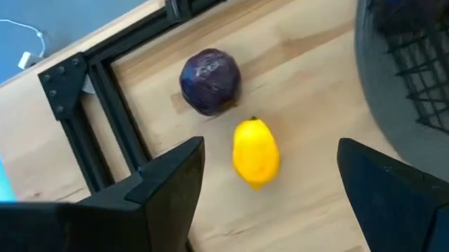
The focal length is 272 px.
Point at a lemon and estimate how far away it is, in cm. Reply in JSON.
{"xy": [255, 151], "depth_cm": 26.3}
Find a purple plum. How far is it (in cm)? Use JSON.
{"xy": [209, 83], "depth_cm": 25.9}
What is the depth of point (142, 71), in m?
0.32
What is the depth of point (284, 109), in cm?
30.0
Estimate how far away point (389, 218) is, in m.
0.07
